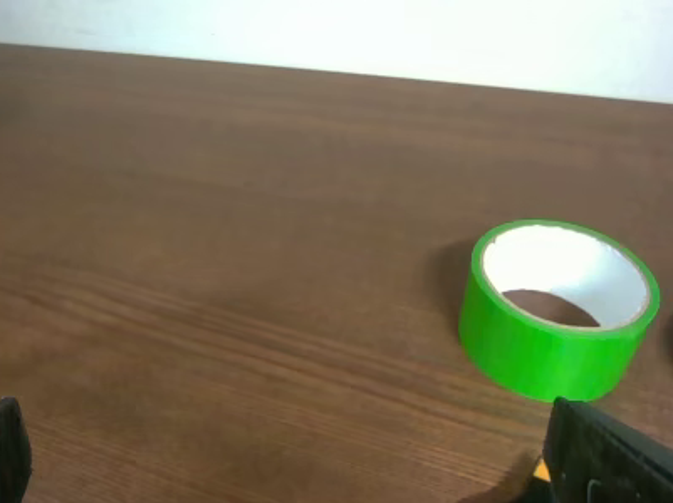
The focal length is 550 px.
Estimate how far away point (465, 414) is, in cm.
27.1
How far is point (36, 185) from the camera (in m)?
0.464
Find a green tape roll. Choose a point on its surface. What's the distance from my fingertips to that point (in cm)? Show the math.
Where the fingertips would meet: pixel (291, 426), depth ≈ 9.5 cm
Green tape roll: pixel (549, 359), depth ≈ 25.7 cm
Forward = object depth - fingertip depth = 25.7 - 9.5 = 16.2 cm
Right of the fingertips ≈ 12.2 cm
Down from the fingertips ≈ 2.8 cm
Distance = sqrt(forward^2 + right^2 + down^2) = sqrt(16.2^2 + 12.2^2 + 2.8^2) = 20.5 cm
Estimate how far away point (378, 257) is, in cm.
36.9
